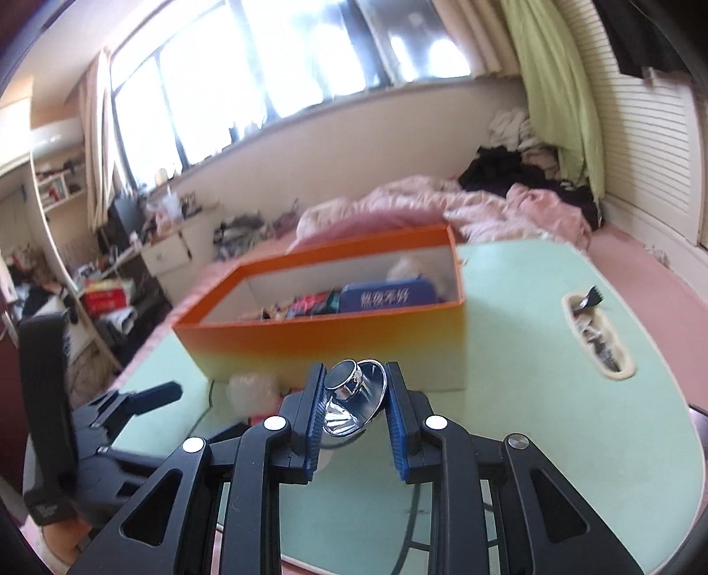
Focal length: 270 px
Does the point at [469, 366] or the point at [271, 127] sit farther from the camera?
Of the point at [469, 366] and the point at [271, 127], the one with the larger depth is the point at [271, 127].
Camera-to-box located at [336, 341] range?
As far as I can tell, the box located at [336, 341] is 160 mm from the camera.
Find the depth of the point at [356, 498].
The range from the camera to the point at [356, 498] is 119 mm.
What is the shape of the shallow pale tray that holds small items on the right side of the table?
The tray is an elongated oval.
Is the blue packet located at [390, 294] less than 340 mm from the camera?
Yes.
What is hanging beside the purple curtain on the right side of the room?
The curtain on the right side of the room is light green and beige rather than purple.
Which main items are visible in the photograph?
Gripper, shiny metal object, table, box, tray, bedding, curtains, windows
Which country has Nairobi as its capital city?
Kenya
